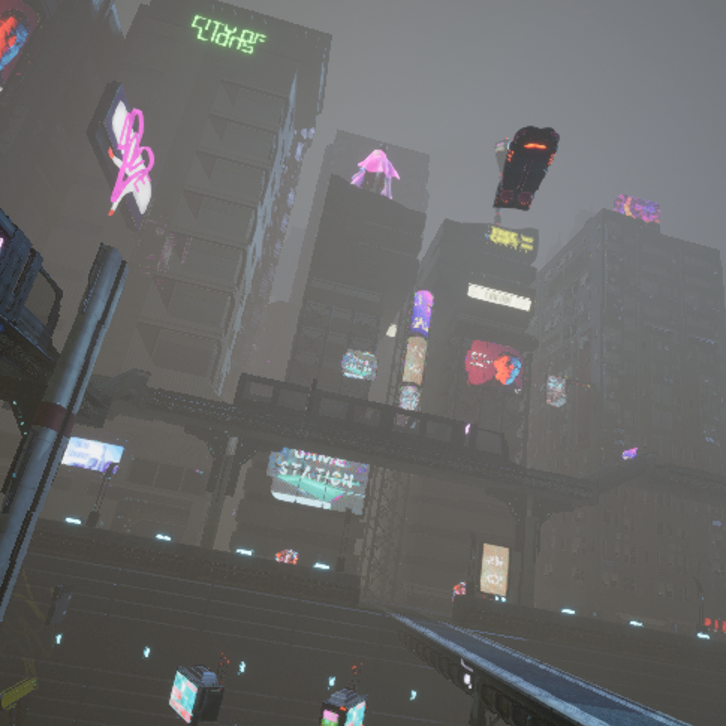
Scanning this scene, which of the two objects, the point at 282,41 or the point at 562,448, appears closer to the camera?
the point at 562,448

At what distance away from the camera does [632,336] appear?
59.1 m

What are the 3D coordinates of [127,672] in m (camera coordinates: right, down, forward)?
(-14.93, 19.68, 28.24)

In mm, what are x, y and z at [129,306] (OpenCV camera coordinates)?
(-25674, -6064, 52472)

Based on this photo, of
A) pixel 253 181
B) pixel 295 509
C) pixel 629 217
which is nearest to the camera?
pixel 295 509

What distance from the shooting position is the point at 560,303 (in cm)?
6779

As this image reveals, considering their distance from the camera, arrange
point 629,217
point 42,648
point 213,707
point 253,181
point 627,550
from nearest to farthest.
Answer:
point 213,707
point 42,648
point 627,550
point 253,181
point 629,217

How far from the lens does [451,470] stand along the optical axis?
3799cm

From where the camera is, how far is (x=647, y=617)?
46.8m

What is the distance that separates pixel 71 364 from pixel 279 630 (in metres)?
21.6

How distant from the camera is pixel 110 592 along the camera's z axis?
29.4 m

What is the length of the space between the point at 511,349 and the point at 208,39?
57913mm

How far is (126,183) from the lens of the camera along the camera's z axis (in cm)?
4968

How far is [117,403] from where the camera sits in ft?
117

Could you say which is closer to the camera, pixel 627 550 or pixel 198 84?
pixel 627 550

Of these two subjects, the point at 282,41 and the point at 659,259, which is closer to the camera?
the point at 659,259

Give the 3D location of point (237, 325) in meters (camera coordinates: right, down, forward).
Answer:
(-16.49, -4.66, 62.67)

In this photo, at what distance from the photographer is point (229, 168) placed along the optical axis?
6211 cm

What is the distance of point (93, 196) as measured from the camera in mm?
56432

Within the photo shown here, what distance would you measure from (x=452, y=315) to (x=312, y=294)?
1676 cm

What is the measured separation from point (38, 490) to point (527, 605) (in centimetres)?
3512

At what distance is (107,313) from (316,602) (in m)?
22.8

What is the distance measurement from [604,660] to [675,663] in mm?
6282
